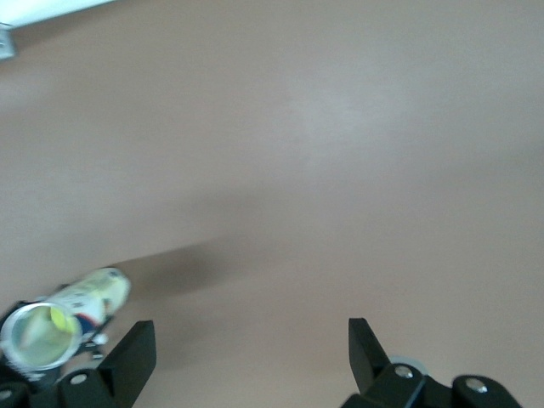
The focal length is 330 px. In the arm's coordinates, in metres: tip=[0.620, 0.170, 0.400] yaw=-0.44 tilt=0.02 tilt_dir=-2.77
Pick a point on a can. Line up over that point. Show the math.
Can: pixel (42, 335)
Going straight down, the gripper lands at: (268, 209)
Offset right in the image ≈ -0.270 m
Offset up in the image ≈ -0.123 m
Image right, in the arm's axes = (cos(yaw), sin(yaw)) = (cos(-0.44), sin(-0.44)) = (0.905, -0.426)
Image up, in the arm's axes = (-sin(yaw), cos(yaw)) = (0.426, 0.905)
Move = offset right * image right + offset up * image up = -0.270 * (0.905, -0.426) + (-0.123) * (0.426, 0.905) = (-0.297, 0.004) m
Target = tip + move = (0.620, 0.170) + (-0.297, 0.004) = (0.323, 0.174) m
Length of the move = sqrt((-0.297)^2 + 0.004^2) = 0.297 m
Lined up already (within 0.02 m)? 0.297 >= 0.02, so no
